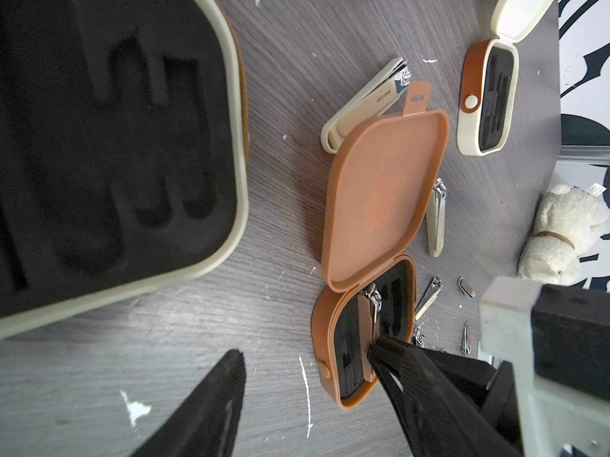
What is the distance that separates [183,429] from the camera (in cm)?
6.3

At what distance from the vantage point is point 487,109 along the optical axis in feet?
0.89

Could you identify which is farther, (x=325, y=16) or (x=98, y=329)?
(x=325, y=16)

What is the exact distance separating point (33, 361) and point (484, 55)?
360 millimetres

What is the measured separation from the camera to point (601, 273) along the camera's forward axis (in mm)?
593

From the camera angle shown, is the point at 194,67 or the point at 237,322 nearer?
the point at 194,67

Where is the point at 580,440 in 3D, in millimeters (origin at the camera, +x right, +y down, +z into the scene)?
(118, 86, 106)

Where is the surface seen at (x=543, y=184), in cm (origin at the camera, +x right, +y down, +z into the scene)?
(59.8, -10.4, 61.0)

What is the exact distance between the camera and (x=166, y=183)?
0.10 m

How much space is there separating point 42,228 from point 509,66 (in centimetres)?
41.3

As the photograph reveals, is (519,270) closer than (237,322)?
No

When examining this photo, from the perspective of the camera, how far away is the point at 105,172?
0.302ft

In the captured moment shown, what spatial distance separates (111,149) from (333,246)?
0.350 feet

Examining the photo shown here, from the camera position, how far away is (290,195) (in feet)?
0.50

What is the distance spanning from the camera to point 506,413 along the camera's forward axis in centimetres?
13.7

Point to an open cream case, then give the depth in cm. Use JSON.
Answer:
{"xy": [238, 118], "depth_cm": 10.4}

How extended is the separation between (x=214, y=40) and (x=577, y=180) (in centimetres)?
96.6

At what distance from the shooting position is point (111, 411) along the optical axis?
11.8 centimetres
